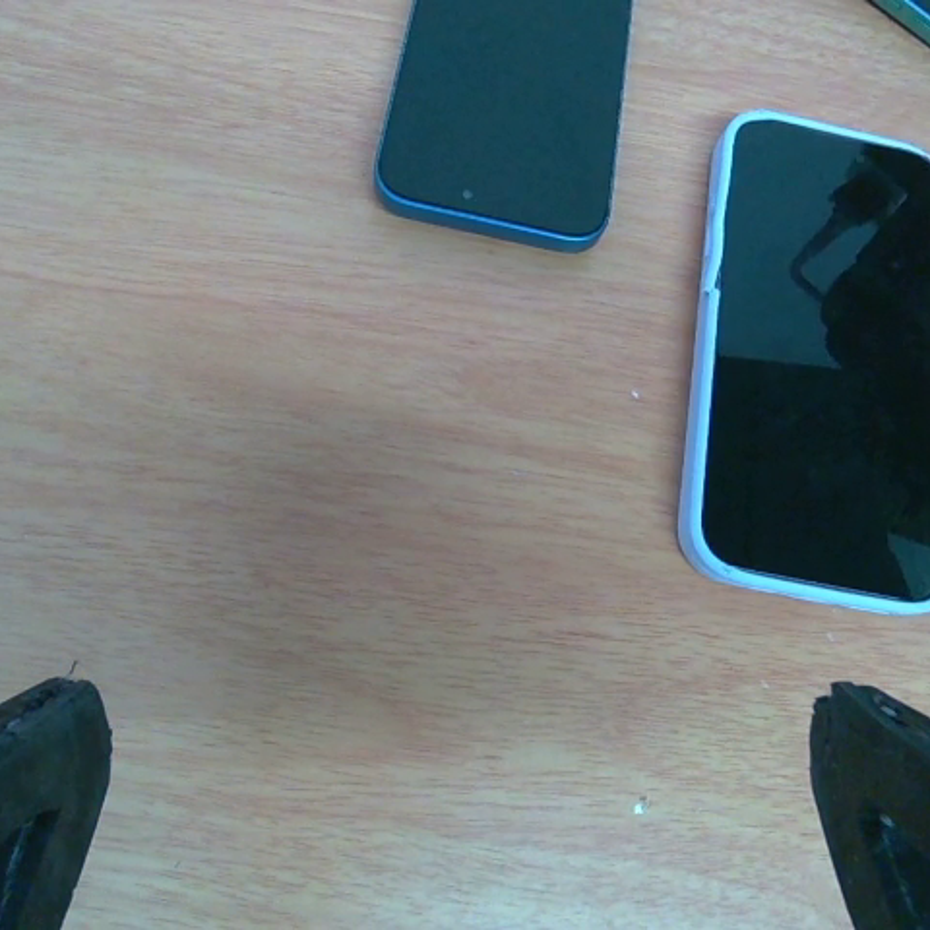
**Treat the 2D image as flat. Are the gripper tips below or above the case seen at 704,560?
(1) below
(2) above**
1

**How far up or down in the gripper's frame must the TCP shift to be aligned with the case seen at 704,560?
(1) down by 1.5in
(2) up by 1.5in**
1

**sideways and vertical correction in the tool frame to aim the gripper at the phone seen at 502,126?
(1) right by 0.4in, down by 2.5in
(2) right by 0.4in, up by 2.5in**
2

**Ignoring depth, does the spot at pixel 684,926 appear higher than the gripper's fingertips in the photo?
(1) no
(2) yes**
1

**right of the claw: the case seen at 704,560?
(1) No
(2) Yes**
2

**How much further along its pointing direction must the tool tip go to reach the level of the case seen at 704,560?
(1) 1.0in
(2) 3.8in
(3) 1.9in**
2

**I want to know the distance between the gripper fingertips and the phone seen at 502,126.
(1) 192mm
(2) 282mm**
1

